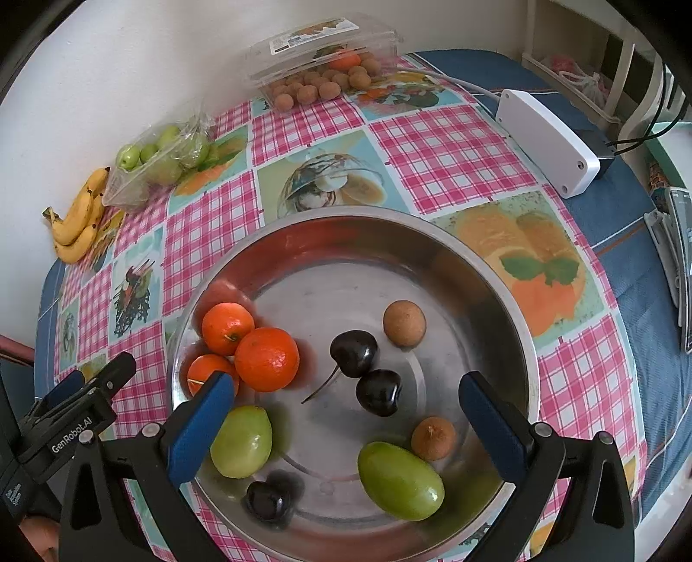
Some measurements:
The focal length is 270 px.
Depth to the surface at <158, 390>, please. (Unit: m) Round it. ~0.19 m.
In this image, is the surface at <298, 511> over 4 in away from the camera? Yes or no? Yes.
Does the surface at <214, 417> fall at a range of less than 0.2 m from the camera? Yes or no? Yes.
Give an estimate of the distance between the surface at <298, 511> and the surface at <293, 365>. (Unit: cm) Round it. ~11 cm.
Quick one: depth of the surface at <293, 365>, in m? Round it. ~0.15 m.
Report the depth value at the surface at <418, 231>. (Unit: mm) ~148 mm.
